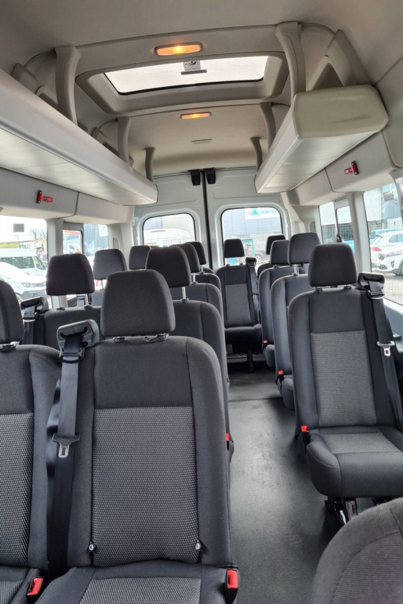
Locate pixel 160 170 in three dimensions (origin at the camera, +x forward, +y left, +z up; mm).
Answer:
(9094, 802, 2565)

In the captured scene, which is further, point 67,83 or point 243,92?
point 243,92

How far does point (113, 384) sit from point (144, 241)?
842cm

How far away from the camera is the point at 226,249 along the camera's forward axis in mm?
7273

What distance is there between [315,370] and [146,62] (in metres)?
2.86

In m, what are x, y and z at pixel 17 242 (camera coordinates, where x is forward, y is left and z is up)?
(4.70, 1.86, 0.60)

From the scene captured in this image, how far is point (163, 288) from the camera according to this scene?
79.9 inches

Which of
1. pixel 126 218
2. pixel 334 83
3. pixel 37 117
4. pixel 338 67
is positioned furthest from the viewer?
pixel 126 218

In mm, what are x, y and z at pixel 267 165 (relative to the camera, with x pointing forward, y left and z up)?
(5227, -738, 1531)

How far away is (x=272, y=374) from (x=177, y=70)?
12.7 ft

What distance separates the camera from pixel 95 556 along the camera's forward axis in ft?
5.85

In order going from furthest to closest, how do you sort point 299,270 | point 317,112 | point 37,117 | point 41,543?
point 299,270, point 317,112, point 37,117, point 41,543

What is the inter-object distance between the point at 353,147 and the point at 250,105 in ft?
6.64

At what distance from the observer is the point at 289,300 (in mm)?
4660

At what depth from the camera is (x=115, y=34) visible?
11.0 ft

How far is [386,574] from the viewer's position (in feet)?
2.02

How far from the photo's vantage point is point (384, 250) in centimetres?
474

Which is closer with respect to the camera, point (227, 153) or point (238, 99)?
point (238, 99)

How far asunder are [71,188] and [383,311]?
3487 mm

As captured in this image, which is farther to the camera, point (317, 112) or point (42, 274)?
point (42, 274)

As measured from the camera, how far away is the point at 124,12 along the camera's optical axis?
304 centimetres

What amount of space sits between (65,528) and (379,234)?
13.7 feet

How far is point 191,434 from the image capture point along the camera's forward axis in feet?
5.85
